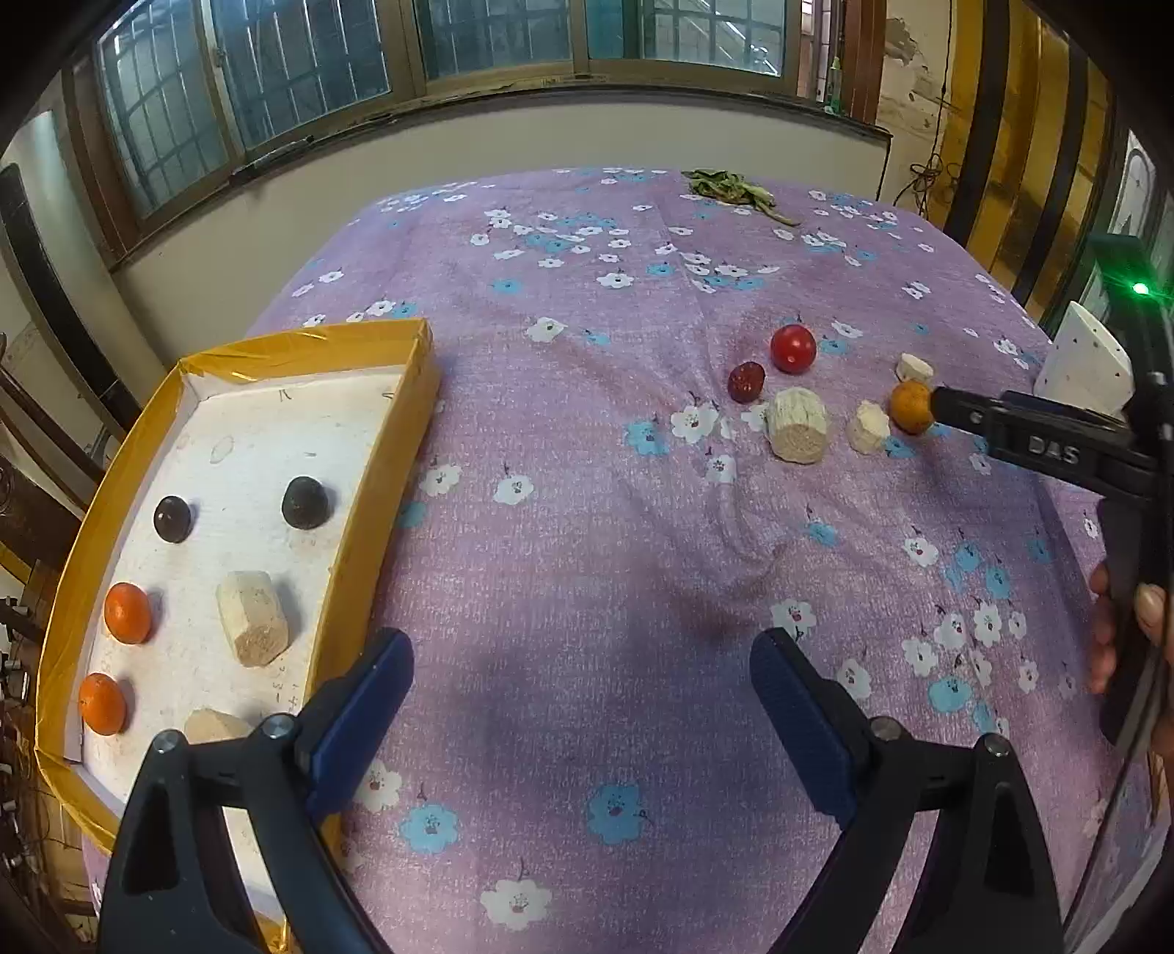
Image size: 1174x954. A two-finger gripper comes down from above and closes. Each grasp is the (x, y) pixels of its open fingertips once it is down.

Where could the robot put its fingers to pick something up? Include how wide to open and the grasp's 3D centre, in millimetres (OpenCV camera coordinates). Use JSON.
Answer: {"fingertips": [[280, 544], [342, 479]], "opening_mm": 48, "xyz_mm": [-138, 3, 203]}

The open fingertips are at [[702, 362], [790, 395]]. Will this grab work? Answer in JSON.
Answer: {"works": true}

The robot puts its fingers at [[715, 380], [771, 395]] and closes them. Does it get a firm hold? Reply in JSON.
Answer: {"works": true}

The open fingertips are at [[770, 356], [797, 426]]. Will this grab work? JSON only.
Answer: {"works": false, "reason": "finger_hits_object"}

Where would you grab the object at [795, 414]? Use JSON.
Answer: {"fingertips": [[744, 431], [834, 440]]}

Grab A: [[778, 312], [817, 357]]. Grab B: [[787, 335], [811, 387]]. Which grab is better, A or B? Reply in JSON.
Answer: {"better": "B", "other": "finger_hits_object"}

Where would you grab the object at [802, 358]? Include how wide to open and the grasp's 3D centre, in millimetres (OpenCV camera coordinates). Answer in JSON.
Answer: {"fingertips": [[753, 344], [827, 374]], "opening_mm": 50, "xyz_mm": [130, -90, 246]}

